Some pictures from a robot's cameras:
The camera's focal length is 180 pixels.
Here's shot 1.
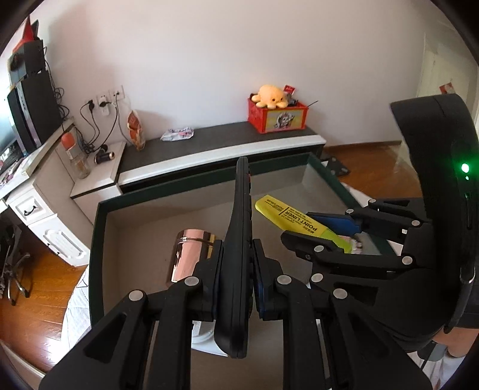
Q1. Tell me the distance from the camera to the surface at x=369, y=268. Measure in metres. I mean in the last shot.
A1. ~0.074 metres

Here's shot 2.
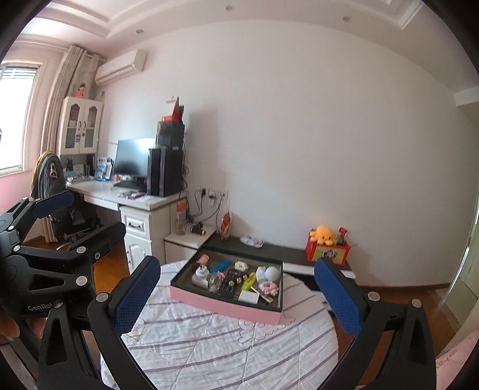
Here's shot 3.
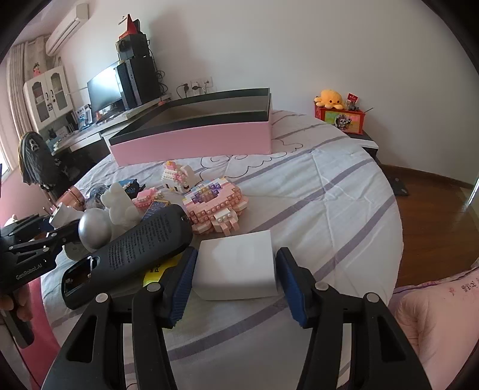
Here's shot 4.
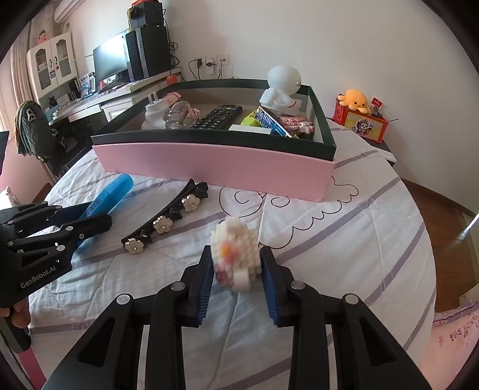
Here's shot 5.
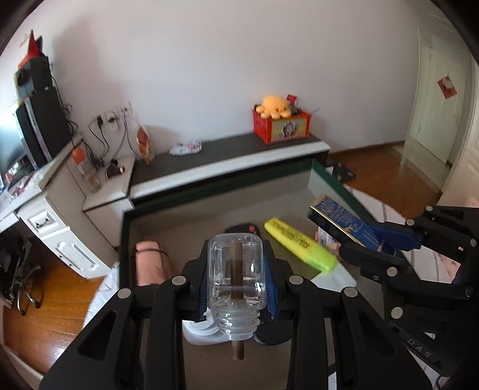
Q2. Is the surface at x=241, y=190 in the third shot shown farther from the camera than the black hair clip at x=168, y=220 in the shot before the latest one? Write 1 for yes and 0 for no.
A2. 1

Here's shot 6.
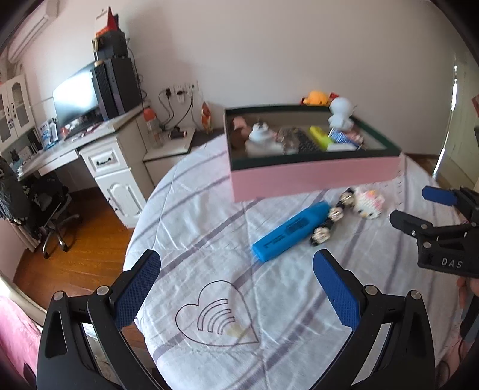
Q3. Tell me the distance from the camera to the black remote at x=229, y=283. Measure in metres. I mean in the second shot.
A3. ~0.480 metres

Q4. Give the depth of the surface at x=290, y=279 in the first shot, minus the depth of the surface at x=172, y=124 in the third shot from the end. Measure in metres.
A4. -0.147 metres

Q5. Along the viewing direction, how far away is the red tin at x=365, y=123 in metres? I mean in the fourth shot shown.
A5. ~0.809 metres

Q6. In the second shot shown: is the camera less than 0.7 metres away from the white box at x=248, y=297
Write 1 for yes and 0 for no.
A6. 1

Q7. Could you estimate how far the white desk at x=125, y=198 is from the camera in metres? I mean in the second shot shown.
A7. ~1.178 metres

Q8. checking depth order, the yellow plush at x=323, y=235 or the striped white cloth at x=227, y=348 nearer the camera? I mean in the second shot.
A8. The striped white cloth

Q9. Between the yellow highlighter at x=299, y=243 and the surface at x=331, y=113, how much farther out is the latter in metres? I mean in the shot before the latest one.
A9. ~1.103 metres

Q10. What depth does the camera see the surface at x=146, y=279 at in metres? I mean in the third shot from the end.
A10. ~0.117 metres

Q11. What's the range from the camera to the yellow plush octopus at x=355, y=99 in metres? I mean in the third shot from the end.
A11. ~0.748 metres

